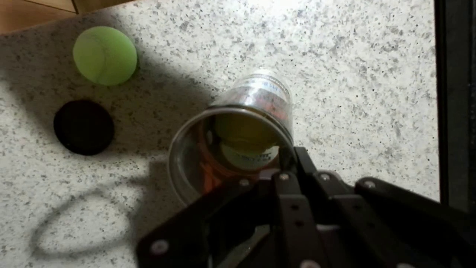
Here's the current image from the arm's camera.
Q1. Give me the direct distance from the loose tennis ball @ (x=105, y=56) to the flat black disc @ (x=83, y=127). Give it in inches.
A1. 4.9 inches

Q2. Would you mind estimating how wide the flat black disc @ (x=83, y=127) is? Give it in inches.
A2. 3.0 inches

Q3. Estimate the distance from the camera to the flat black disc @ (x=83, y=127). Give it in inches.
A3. 14.6 inches

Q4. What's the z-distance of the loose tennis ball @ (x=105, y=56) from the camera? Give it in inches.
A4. 11.7 inches

